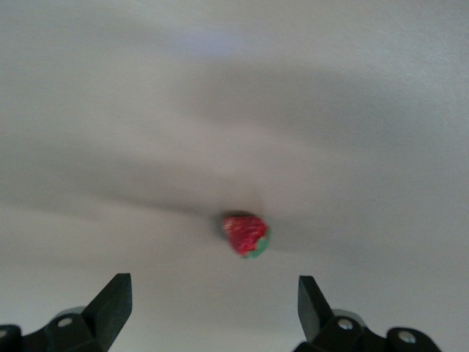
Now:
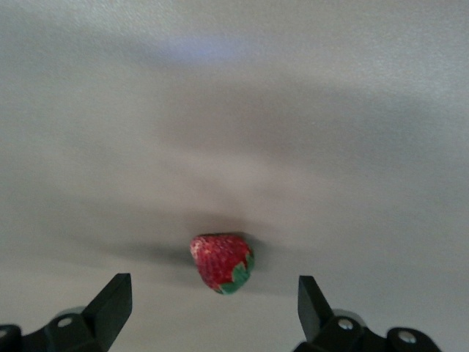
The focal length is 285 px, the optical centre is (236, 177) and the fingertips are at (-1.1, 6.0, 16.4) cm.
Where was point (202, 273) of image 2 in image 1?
[231, 243]
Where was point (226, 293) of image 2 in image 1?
[248, 258]
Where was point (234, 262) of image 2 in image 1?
[258, 236]
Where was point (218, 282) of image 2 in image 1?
[243, 250]
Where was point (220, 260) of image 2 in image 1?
[247, 235]
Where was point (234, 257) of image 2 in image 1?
[258, 232]
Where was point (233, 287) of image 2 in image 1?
[255, 253]
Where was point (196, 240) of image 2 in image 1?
[229, 219]
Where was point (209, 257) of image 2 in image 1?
[238, 232]
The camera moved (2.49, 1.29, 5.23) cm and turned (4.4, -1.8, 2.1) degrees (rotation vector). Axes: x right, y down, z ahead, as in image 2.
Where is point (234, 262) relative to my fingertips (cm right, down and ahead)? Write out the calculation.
Same point in image 1: (258, 236)
Lens distortion: small
Corrected for the turn = (258, 236) rotated by (-4.4, 1.8, -2.1) degrees = (270, 258)
Shift in x = 270 - 234 = 36 px
Pixels from centre = 270 - 236 = 34 px
Depth = (focal length * move right - pixels from centre * move ahead) / shift = (285 * 2.49 - 34 * 5.23) / 36 = (709.65 - 177.82) / 36 = 531.83 / 36 = 14.8 cm
Right of the camera = (x - centre x) * depth / focal length = (234 - 236) * 14.8 / 285 = -0.1 cm
Down from the camera = (y - centre y) * depth / focal length = (262 - 177) * 14.8 / 285 = 4.4 cm
From the fingertips = (right, down, depth) - fingertips = (-0.1, 4.4, 14.8) - (-1.1, 6.0, 16.4) = (1.0, -1.6, -1.6) cm
Would closing now pinch that exact spot? maybe
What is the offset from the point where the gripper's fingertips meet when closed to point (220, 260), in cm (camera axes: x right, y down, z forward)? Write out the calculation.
Same point in image 1: (247, 235)
Lens distortion: small
Corrected for the turn = (247, 235) rotated by (-4.4, 1.8, -2.1) degrees = (259, 258)
Shift in x = 259 - 220 = 39 px
Pixels from centre = 259 - 236 = 23 px
Depth = (focal length * move right - pixels from centre * move ahead) / shift = (285 * 2.49 - 23 * 5.23) / 39 = (709.65 - 120.29) / 39 = 589.36 / 39 = 15.1 cm
Right of the camera = (x - centre x) * depth / focal length = (220 - 236) * 15.1 / 285 = -0.8 cm
Down from the camera = (y - centre y) * depth / focal length = (260 - 177) * 15.1 / 285 = 4.4 cm
From the fingertips = (right, down, depth) - fingertips = (-0.8, 4.4, 15.1) - (-1.1, 6.0, 16.4) = (0.3, -1.6, -1.3) cm
Would closing now pinch that exact spot? maybe
